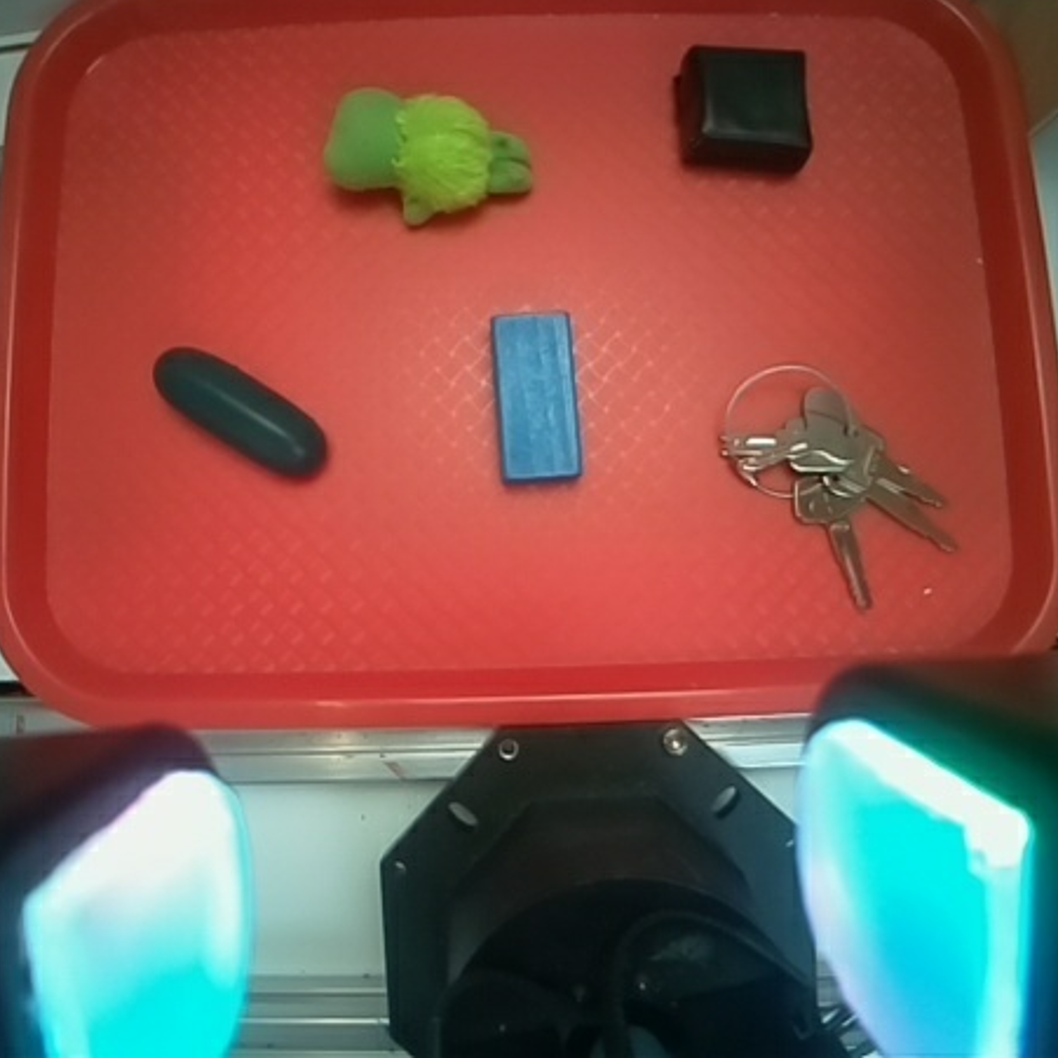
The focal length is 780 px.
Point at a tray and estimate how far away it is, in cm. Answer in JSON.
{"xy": [78, 613], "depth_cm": 28.9}
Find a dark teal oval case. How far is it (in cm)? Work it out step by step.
Pixel: (242, 414)
Edge pixels: (158, 359), (322, 464)
Size in the image = sqrt((322 - 158)**2 + (464 - 359)**2) = 195 px
Real size ~ 7.3 cm
Distance from the camera = focal length * real size / size in the image = 780 * 7.3 / 195 = 29.2 cm
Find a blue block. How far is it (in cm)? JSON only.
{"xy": [538, 392], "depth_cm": 28.7}
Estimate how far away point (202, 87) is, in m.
0.309
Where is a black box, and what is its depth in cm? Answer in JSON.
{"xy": [744, 109], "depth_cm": 28.7}
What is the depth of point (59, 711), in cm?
28.7
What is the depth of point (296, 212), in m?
0.304
